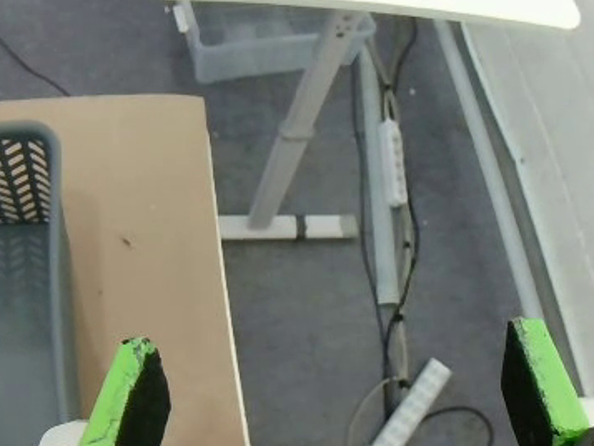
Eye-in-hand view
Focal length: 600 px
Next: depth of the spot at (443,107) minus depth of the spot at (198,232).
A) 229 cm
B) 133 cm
B
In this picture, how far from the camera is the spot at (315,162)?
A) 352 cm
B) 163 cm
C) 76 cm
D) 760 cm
B
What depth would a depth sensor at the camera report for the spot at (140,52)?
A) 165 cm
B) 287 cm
A
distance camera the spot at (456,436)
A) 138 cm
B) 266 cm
A
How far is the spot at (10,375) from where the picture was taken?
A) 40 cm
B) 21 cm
A
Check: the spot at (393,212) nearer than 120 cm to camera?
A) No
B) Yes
A
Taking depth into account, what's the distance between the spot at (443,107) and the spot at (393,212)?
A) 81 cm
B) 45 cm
B
